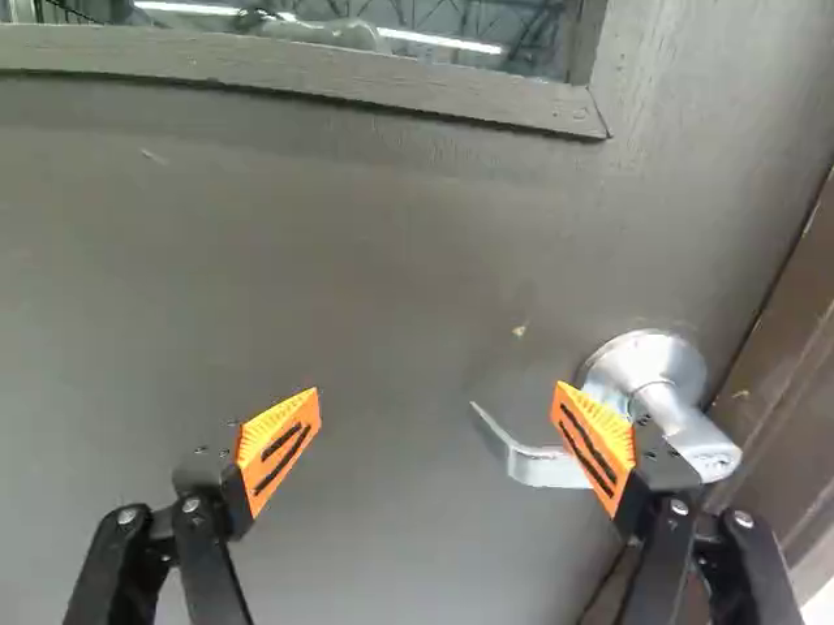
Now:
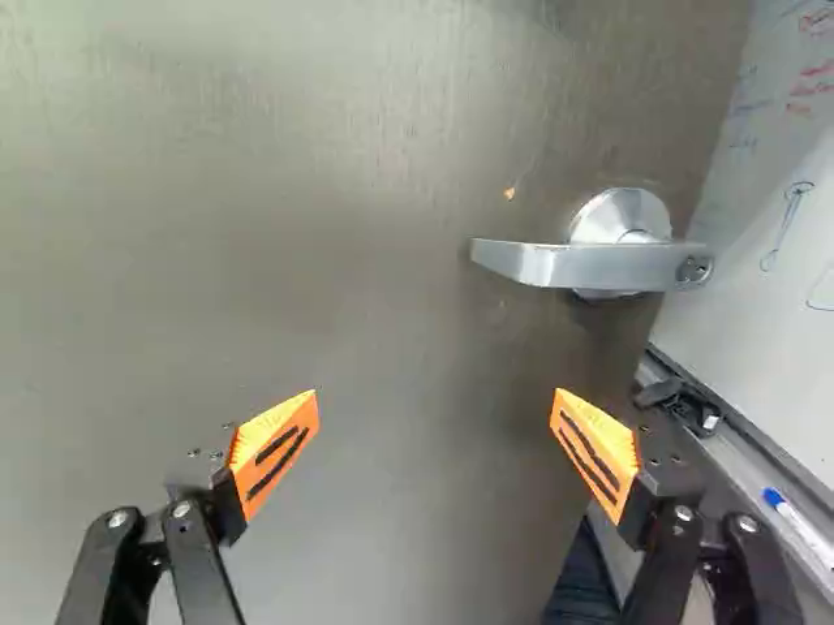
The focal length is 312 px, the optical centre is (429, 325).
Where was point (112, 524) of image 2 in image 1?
on the gripper
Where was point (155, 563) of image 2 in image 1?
on the gripper
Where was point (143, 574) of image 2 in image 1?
on the gripper
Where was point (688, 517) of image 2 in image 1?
on the gripper
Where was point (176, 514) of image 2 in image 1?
on the gripper
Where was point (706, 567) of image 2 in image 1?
on the gripper
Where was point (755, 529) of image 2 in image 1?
on the gripper
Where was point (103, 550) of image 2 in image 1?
on the gripper
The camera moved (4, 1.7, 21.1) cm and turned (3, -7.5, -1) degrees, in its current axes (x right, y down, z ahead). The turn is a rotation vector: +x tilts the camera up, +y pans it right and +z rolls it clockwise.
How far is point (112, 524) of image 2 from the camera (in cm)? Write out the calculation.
Same point in image 1: it moves with the camera, so can't triangulate
Depth ≈ 9.5 cm
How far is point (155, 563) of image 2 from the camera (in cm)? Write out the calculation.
Same point in image 1: it moves with the camera, so can't triangulate
Depth ≈ 10.1 cm
